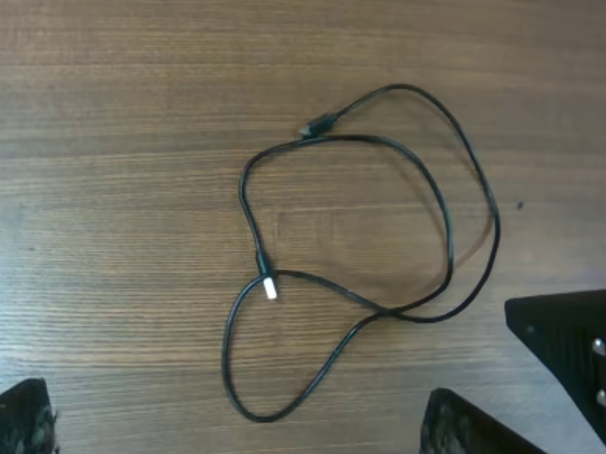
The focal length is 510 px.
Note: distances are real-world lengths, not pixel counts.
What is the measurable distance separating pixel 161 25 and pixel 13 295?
21.3 centimetres

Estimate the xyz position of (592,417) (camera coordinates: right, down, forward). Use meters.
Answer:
(0.108, 0.072, 0.202)

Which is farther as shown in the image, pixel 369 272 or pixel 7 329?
pixel 369 272

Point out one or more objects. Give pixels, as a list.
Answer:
- cable (264, 267)

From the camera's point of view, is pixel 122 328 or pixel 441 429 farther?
pixel 122 328

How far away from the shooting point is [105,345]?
295 mm

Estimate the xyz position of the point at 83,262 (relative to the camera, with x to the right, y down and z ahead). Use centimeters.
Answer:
(-13.7, 2.2, 30.3)

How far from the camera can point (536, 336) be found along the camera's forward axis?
22.9cm

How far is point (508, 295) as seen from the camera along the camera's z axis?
14.50 inches

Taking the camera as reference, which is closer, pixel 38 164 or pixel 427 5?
pixel 38 164

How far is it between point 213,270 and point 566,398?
252 mm

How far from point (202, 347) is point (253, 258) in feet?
0.215

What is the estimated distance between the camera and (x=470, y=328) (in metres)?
0.355

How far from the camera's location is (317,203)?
13.82 inches

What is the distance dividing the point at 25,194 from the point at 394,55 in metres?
0.284

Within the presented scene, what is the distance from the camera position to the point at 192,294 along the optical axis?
31.5 centimetres

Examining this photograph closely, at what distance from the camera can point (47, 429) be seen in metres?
0.090

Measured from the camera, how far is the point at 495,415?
0.344 m
